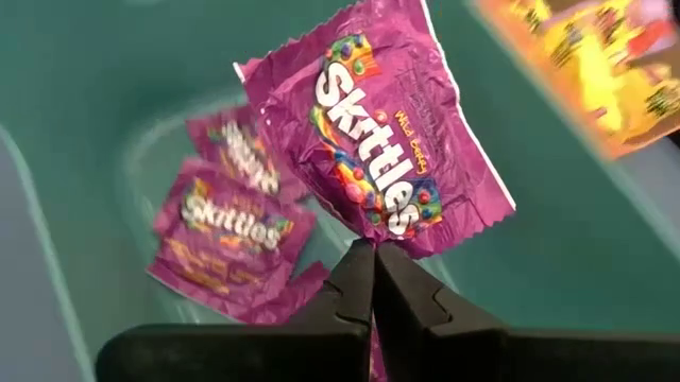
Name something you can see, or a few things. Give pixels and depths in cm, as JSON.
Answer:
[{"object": "crinkly magenta packet", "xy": [383, 138], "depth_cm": 10.2}]

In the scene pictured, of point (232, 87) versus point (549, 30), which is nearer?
point (232, 87)

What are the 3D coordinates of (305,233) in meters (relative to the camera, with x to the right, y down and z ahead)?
(-0.022, 0.024, 0.202)

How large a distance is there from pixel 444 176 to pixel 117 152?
18.5cm

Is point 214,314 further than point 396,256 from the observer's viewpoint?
Yes

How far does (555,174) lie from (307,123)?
4.07 inches

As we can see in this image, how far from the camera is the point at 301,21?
0.202m

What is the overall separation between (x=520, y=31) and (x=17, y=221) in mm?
381

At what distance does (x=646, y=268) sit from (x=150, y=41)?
23.6 centimetres

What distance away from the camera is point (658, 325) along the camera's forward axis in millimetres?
121

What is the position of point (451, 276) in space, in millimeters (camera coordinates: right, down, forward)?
(66, 51, 211)

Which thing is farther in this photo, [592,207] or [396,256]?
[592,207]

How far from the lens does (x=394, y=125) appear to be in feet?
0.335

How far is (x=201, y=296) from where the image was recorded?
182 mm

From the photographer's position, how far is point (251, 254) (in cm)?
19.3

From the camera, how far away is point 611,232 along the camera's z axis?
126 mm

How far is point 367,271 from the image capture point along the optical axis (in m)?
0.081

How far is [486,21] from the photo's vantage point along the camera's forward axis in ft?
0.461
